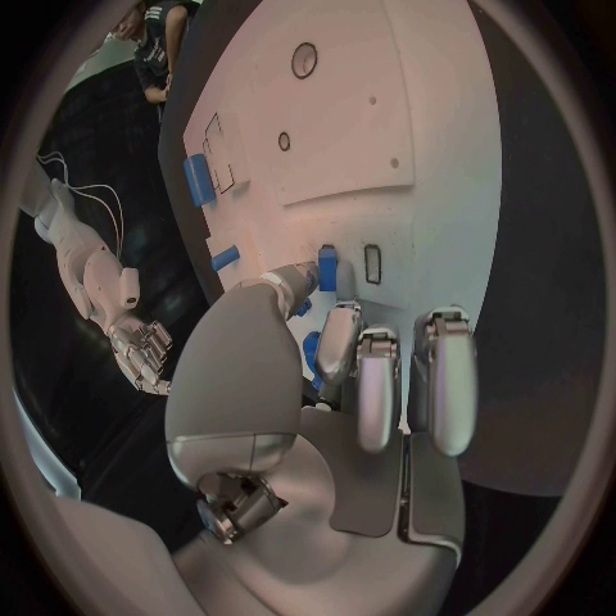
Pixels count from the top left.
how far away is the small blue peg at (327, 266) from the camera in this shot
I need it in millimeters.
131 millimeters.
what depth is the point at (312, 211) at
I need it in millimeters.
133 millimeters.
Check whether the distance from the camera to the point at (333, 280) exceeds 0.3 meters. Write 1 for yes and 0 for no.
0
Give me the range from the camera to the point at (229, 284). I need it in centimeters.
29.1 centimeters.
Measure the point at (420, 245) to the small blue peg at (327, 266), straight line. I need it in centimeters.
6.7 centimeters.
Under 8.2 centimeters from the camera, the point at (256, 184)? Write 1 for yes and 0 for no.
0
